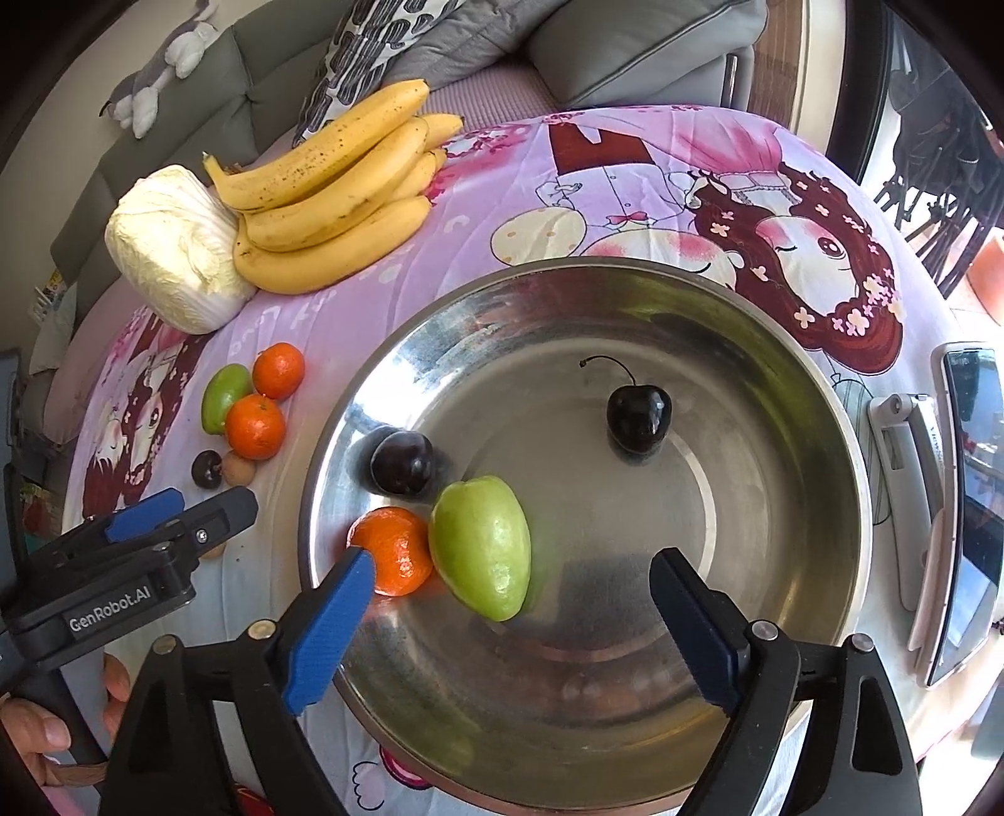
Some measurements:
1. Answer right or left: where is the dark plum at (402,466) relative to the metal bowl at (573,703) in the photo? Answer in JSON.
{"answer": "left"}
2. Is the 6 centimetres opening of the gripper wide enough for the green fruit at (479,533)? Answer in JSON.
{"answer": true}
3. To get to the metal bowl at (573,703) in this view, which way must the tangerine at (395,536) slide, left or right? Answer in JSON.
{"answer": "right"}
4. Could you work out how the green fruit at (479,533) must move to reach the tangerine at (395,536), in terms of the camera's left/right, up/down and forward/back? (in centimetres) A rough figure will do. Count right and up and forward as positive. Answer in JSON.
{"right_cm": -3, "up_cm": -1, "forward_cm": 1}
5. The metal bowl at (573,703) remains still. In the picture, must the dark plum at (402,466) travel down or up to get to it? Answer in JSON.
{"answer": "down"}
